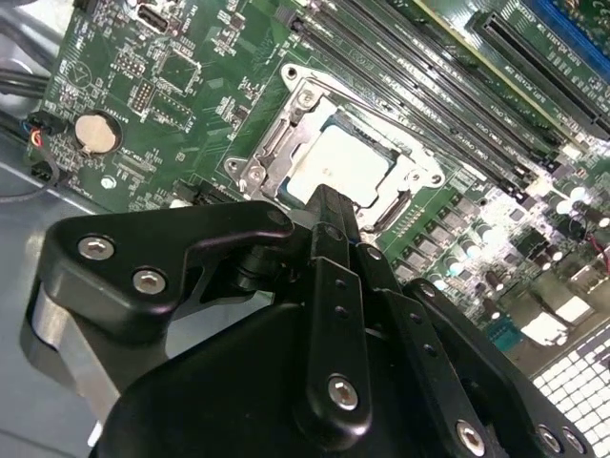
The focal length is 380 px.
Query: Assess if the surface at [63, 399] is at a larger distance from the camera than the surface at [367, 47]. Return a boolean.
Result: False
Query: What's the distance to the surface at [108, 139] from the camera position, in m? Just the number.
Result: 0.192
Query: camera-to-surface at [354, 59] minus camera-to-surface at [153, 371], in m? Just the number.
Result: 0.117
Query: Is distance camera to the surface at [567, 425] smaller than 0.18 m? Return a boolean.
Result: True
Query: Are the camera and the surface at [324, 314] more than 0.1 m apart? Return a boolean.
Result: False
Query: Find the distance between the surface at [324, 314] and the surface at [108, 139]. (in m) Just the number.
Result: 0.166
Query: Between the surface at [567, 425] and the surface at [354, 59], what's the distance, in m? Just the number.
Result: 0.159
